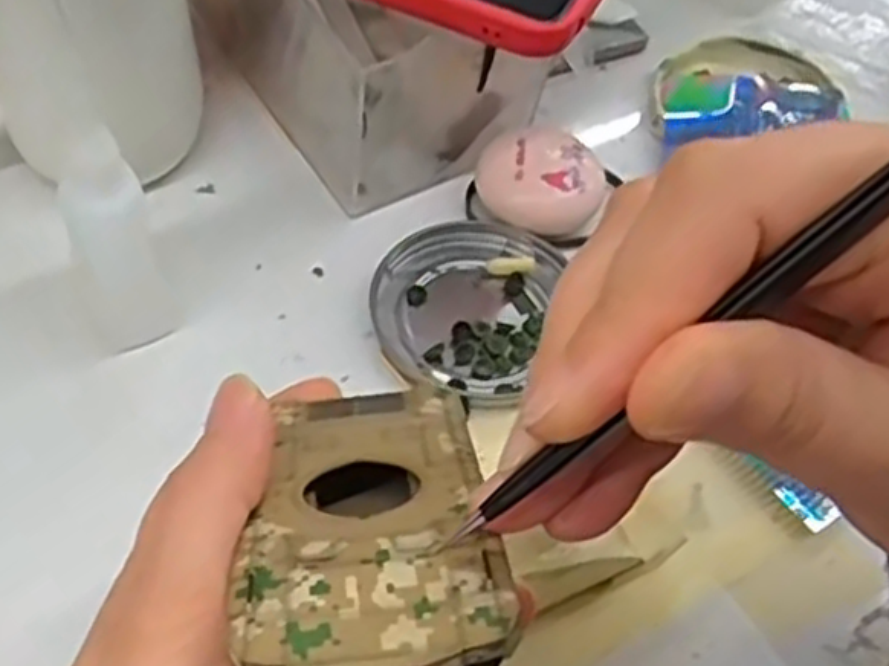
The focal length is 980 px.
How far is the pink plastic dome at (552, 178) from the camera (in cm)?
37.9
